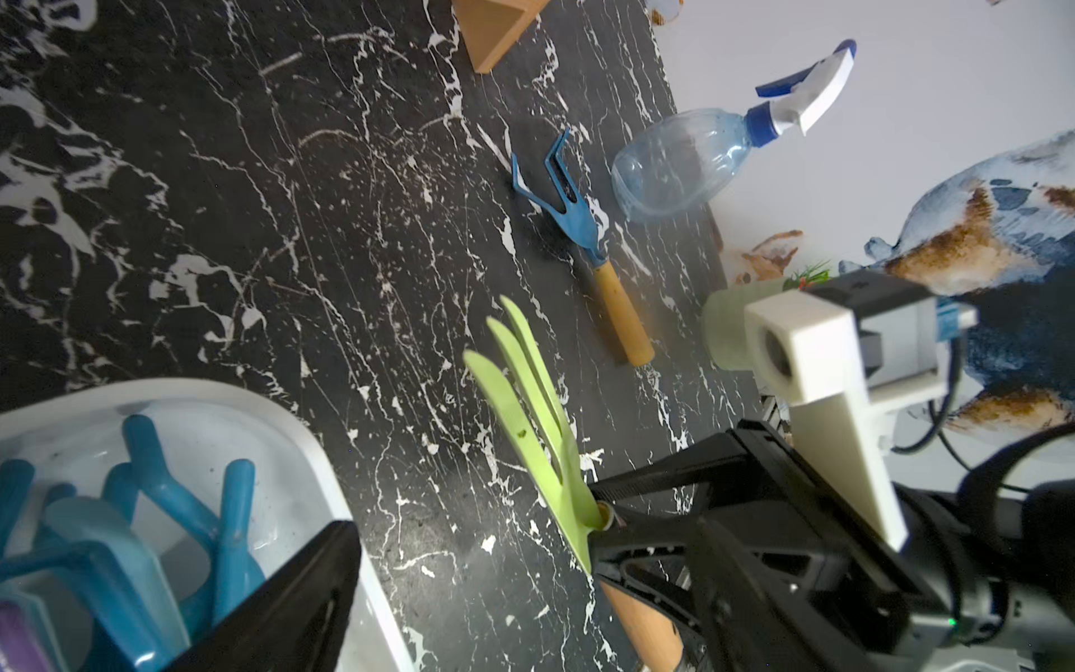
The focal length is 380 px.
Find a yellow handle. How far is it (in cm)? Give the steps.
Position in the image: (621, 311)
Opposite edges: (601, 265), (645, 363)
Apparent size = sqrt((645 - 601)**2 + (363 - 265)**2) = 107 px
Real size ~ 9.5 cm
Depth = focal length * real size / apparent size = 380 * 9.5 / 107 = 33.7 cm
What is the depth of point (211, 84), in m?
0.179
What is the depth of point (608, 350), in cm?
34.9
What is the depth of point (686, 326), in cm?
45.2
